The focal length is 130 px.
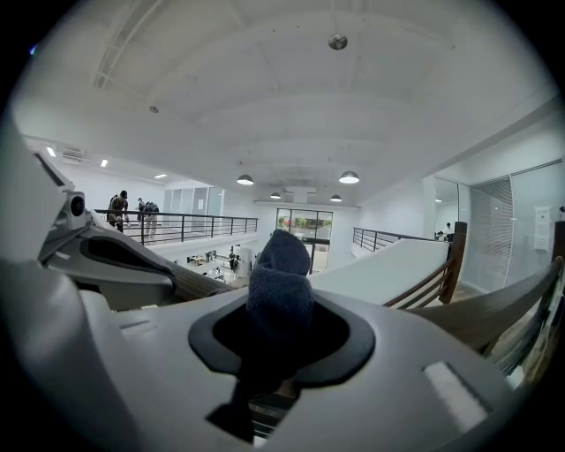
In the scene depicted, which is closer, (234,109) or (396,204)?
(234,109)

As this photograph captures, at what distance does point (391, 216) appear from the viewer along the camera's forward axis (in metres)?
3.349

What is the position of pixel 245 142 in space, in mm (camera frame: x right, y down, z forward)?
(-1219, -2495, 3713)

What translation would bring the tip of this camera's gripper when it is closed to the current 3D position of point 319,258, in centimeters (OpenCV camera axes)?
(206.4, 209.6, 768.6)

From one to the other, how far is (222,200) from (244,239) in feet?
7.642

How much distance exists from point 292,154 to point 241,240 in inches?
180.77

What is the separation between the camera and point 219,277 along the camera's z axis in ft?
17.836

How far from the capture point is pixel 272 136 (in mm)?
3403

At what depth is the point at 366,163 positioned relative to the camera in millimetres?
3984

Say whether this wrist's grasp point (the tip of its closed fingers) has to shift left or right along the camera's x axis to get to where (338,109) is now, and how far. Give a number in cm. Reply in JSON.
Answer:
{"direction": "right", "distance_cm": 114.6}

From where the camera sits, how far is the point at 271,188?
7.804m

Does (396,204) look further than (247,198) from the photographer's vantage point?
No

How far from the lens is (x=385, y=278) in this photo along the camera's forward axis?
4.274 ft

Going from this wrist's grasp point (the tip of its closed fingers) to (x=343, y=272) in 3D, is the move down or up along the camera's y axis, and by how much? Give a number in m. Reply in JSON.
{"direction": "down", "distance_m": 0.533}

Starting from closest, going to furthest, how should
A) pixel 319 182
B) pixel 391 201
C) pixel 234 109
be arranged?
pixel 234 109, pixel 391 201, pixel 319 182

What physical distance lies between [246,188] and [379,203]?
5902mm

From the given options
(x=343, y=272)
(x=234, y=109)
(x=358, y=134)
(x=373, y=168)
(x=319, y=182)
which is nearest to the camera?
(x=343, y=272)

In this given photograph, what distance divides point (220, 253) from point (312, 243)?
6622mm

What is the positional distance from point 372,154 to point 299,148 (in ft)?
7.526

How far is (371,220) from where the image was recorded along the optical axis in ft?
16.170

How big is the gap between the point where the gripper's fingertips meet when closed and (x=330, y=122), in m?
3.696

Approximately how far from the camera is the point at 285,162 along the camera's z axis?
4624 millimetres

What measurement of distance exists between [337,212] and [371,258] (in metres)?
6.377

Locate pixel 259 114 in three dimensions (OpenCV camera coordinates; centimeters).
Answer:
(-59.1, -255.5, 261.9)

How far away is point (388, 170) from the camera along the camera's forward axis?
3.048 metres

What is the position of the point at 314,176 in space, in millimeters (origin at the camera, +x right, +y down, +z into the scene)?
(1303, -2050, 5629)

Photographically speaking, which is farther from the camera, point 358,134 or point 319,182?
point 319,182
